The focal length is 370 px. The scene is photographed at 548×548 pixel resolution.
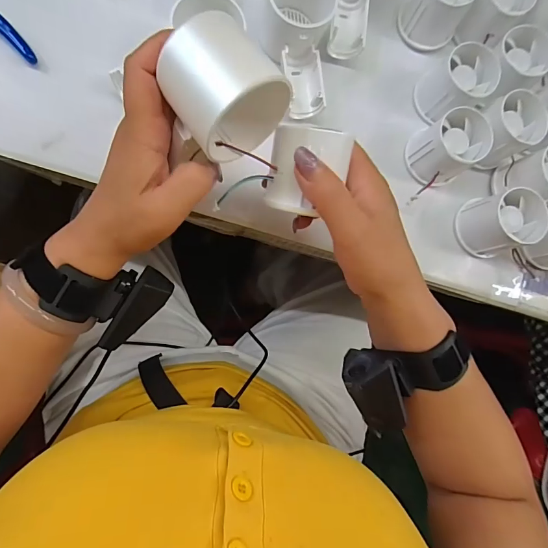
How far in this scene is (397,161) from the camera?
36.6cm

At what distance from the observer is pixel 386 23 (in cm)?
37.5

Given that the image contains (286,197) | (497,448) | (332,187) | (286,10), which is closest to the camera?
(332,187)

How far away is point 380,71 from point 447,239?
180mm

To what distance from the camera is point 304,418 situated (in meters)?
0.396

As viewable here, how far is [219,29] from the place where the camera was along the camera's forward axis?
19.3cm

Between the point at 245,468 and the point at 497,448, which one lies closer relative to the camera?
the point at 245,468

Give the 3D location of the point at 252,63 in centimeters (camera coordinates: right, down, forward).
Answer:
(-1.2, -10.9, 19.0)

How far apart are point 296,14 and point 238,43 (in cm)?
20.9

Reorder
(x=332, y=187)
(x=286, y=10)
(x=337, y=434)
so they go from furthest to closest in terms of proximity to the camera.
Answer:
(x=337, y=434) > (x=286, y=10) > (x=332, y=187)

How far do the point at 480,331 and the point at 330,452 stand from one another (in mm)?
696

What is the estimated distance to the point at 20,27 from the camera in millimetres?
298

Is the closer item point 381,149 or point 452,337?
point 452,337

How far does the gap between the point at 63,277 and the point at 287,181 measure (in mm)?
158

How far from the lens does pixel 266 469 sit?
218 millimetres

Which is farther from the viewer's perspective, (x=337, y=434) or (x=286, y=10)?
(x=337, y=434)

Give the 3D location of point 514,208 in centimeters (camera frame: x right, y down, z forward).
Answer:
(21.4, -5.8, 34.2)

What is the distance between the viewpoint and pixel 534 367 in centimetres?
68.8

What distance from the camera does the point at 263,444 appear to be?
231 millimetres

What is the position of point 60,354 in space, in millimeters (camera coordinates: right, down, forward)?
(-160, 60, 262)

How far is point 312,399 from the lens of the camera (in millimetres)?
461

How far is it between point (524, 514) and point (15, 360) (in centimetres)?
38.6

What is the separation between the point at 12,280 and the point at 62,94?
17.6 cm
